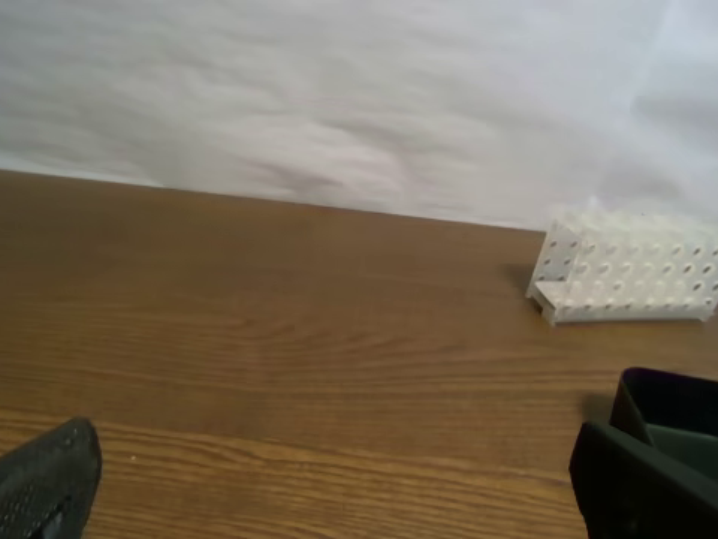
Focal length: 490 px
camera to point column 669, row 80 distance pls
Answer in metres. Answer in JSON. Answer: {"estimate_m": 0.561}
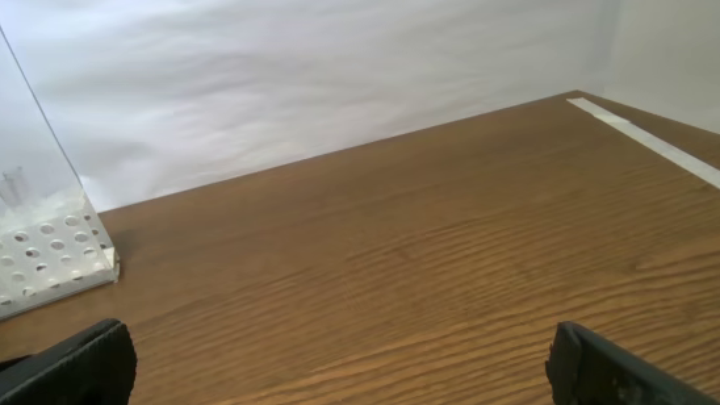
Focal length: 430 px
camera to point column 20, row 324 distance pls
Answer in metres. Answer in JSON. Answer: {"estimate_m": 0.402}
